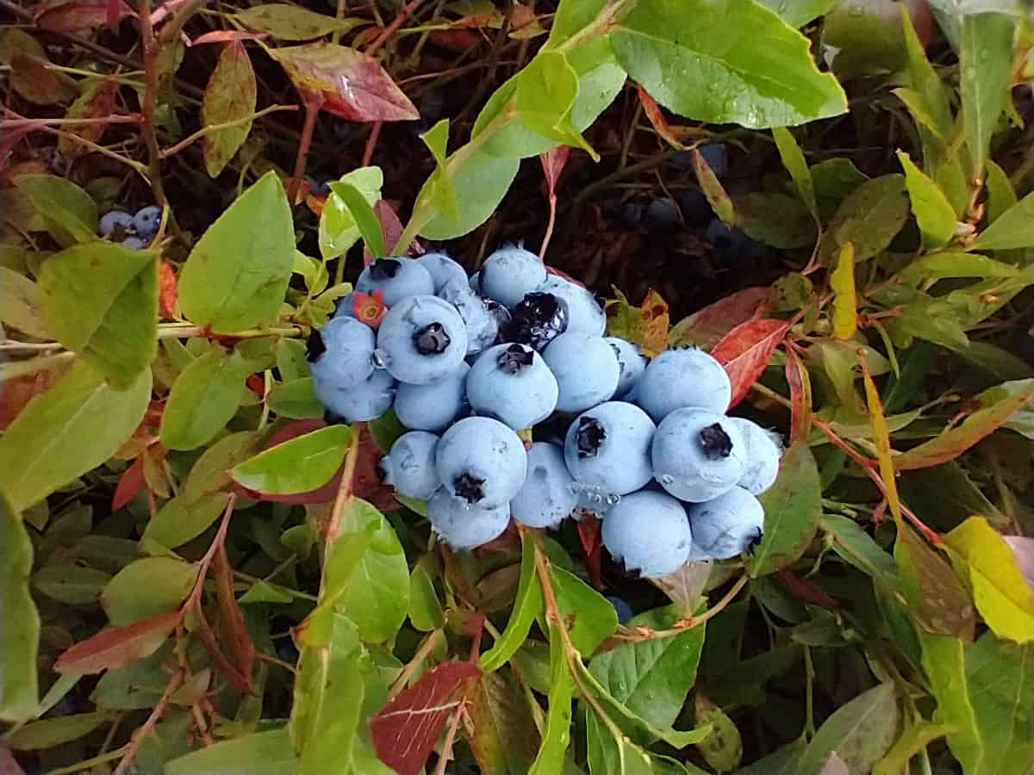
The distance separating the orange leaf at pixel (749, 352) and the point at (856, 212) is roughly 3.2 centimeters.
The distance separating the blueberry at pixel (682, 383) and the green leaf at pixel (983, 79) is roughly 5.8 centimeters.
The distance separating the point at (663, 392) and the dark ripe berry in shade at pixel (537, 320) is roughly 1.5 centimeters.
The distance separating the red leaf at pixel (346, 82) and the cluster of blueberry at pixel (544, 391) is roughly 5.6 centimeters.
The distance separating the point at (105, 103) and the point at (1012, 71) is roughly 11.8 centimeters.
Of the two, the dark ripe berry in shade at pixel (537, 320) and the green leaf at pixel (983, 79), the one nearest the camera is the dark ripe berry in shade.
